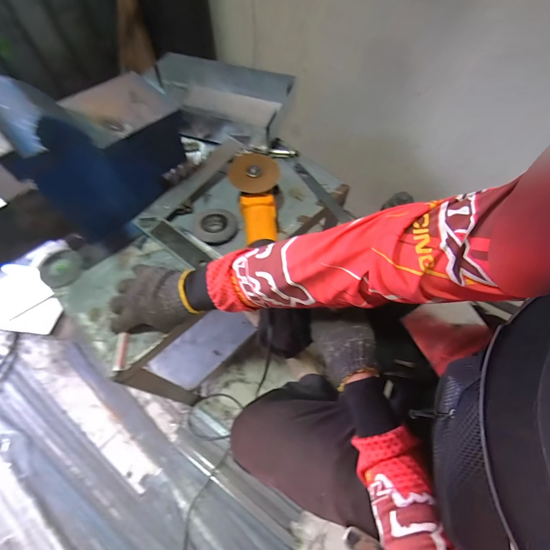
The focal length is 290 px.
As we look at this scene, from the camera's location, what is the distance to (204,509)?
2.652 feet

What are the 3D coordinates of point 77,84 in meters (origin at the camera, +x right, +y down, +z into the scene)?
(-0.870, -0.840, 1.274)

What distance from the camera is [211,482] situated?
0.84 metres

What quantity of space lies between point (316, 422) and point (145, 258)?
433 millimetres

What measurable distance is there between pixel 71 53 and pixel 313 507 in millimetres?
1751

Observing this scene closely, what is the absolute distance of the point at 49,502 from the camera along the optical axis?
799mm

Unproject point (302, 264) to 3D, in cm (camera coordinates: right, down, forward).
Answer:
(3.1, -1.2, 32.9)

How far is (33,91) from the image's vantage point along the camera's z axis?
42.7 cm

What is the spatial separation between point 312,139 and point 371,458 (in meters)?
1.11

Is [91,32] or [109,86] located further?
[91,32]

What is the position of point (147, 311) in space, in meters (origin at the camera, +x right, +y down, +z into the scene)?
(-0.189, 0.055, 0.430)

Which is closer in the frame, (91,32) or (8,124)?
(8,124)

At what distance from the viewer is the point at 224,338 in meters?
0.88

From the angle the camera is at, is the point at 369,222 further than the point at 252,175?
No

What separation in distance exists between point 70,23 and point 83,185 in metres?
1.20

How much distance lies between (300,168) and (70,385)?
99.0cm

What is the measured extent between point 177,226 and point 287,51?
3.135 ft

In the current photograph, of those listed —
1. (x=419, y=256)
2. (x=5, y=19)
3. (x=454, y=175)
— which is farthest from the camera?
(x=5, y=19)

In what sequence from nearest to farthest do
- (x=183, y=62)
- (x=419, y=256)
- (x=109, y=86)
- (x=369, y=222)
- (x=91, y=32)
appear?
(x=419, y=256)
(x=369, y=222)
(x=109, y=86)
(x=183, y=62)
(x=91, y=32)

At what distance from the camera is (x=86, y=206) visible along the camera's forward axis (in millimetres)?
514

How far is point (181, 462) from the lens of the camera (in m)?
0.86

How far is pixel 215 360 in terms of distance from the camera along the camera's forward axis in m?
0.87

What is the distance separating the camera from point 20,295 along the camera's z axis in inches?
41.04
